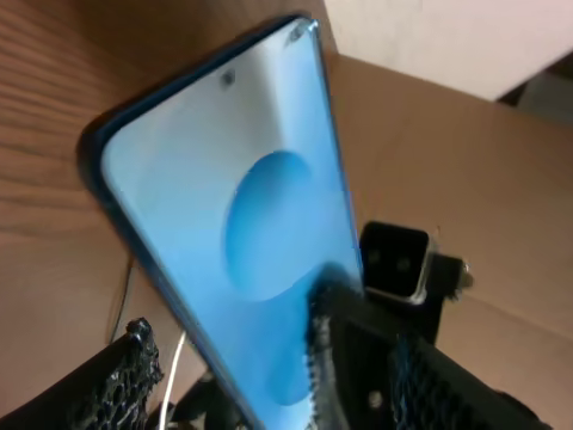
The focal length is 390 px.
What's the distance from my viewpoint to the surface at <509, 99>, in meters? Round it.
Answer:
0.82 meters.
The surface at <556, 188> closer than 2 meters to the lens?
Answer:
Yes.
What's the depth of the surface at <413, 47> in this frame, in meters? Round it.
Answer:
0.70 meters.
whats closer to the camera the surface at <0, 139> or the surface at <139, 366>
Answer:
The surface at <139, 366>.
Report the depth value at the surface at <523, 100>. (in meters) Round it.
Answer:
0.82 meters.
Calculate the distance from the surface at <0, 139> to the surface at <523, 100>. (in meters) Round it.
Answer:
0.92 meters.
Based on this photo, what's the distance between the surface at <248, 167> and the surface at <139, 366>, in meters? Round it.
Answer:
0.05 meters.
